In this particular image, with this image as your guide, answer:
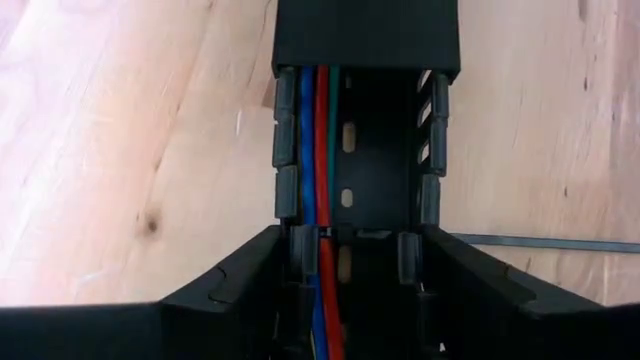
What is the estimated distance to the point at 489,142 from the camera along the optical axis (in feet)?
0.433

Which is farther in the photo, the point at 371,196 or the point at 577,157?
the point at 577,157

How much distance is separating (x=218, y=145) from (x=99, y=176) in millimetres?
50

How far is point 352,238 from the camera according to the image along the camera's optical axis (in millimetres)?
99

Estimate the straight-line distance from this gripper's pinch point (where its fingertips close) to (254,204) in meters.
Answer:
0.041

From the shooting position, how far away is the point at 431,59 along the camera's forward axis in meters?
0.096

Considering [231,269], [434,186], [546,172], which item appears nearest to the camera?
[231,269]

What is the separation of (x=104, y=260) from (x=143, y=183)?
0.109 feet

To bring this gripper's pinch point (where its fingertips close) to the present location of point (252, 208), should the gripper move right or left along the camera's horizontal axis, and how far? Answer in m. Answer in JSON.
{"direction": "left", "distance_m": 0.037}

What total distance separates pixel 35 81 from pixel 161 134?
0.062 meters

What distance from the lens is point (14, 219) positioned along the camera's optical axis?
12.8cm

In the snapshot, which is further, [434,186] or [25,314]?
[434,186]

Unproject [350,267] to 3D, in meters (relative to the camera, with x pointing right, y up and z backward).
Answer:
(0.009, -0.026, -0.101)

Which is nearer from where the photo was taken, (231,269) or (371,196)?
(231,269)

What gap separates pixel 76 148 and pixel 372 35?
127 mm

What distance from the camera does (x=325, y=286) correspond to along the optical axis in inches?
3.70

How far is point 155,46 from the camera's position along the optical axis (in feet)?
0.461

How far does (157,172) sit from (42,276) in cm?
5.9

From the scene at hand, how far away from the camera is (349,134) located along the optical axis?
0.112 meters

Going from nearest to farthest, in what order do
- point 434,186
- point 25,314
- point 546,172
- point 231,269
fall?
point 25,314
point 231,269
point 434,186
point 546,172

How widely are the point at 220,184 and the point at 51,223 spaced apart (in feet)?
0.229

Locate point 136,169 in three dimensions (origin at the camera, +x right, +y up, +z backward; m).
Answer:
(-0.076, 0.006, -0.131)

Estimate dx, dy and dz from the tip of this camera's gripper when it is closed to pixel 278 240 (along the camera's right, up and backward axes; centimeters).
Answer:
(-2.2, 0.3, 1.9)

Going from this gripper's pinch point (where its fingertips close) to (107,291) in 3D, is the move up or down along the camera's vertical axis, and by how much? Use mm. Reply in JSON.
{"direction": "down", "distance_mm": 23}

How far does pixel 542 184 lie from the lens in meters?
0.128

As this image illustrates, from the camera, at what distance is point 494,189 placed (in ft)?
0.422

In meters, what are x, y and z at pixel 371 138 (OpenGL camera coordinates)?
(0.017, 0.015, -0.112)
